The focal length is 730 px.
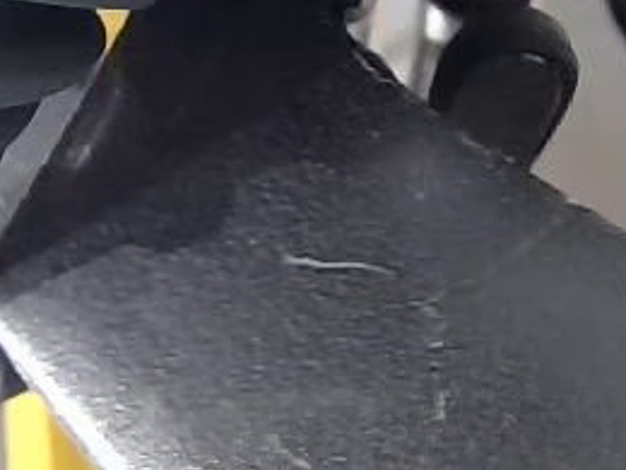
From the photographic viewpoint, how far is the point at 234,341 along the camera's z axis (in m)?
0.07

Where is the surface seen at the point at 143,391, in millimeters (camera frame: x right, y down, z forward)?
(-17, 15, 69)

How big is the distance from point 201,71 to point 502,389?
47mm

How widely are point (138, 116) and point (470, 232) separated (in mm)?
39

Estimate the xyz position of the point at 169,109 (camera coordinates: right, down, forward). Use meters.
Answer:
(-0.016, -0.014, 0.081)

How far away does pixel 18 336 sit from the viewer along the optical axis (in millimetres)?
74

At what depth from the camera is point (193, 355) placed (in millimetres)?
70

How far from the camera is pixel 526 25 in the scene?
0.353 feet

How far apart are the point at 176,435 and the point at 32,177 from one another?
0.116 ft

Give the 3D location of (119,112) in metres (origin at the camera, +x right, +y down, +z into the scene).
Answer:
(-0.023, -0.014, 0.082)

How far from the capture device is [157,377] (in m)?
0.07

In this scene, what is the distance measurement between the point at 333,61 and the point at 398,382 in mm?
36

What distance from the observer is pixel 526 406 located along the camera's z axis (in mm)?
66

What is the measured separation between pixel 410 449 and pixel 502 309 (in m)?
0.01

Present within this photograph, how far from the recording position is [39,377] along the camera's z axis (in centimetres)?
7.2

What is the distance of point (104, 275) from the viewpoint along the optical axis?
7.4 centimetres

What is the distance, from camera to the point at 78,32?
0.200 ft
